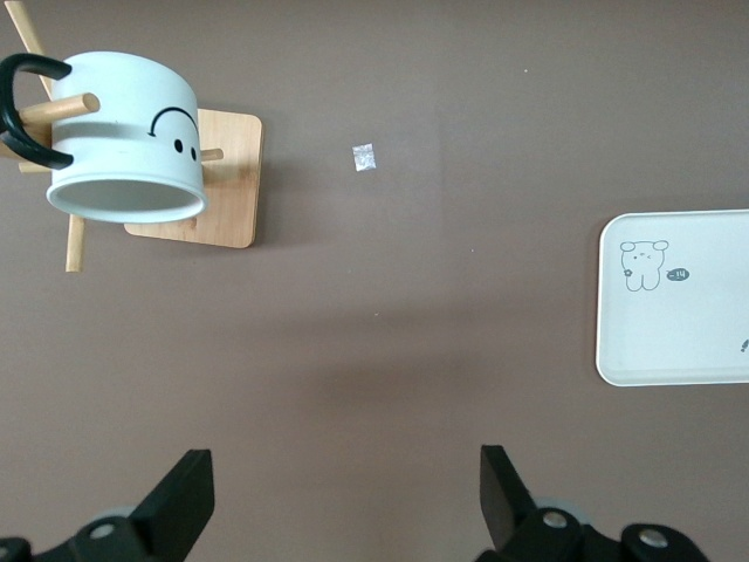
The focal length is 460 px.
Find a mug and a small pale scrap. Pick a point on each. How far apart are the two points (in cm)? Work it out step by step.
Mug: at (123, 160), depth ≈ 26.9 cm
Small pale scrap: at (363, 152), depth ≈ 54.9 cm
Difference across the image ≈ 16.0 cm
Depth difference = 54.9 - 26.9 = 28.0 cm
Distance = √(difference across the image² + depth difference²) = √(16.0² + 28.0²) = 32.2 cm
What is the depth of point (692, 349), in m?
0.574
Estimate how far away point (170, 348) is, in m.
0.586
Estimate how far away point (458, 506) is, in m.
0.610
